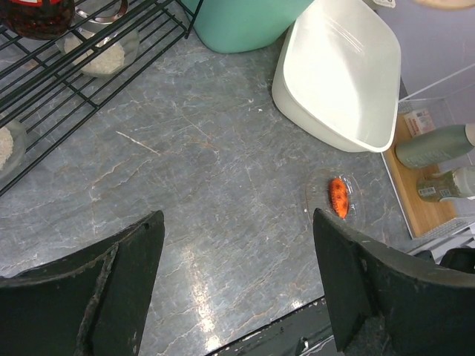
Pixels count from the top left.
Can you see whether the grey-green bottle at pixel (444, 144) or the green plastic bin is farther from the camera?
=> grey-green bottle
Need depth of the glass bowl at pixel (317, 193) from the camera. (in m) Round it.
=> 0.56
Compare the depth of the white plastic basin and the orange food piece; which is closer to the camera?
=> orange food piece
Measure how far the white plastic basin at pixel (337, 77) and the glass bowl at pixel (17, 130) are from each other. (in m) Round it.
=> 0.61
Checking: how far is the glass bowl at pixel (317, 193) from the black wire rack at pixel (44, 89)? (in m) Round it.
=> 0.46
